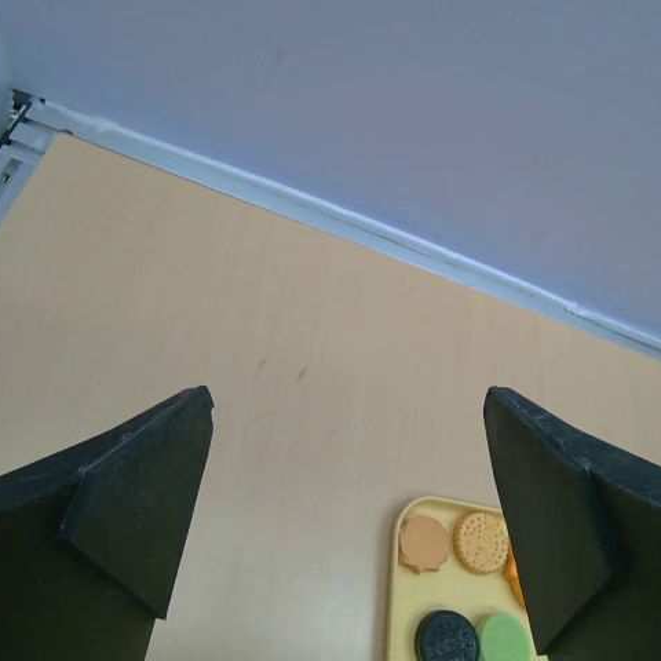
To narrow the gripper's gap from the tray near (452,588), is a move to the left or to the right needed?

right

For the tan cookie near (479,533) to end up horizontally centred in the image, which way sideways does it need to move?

left

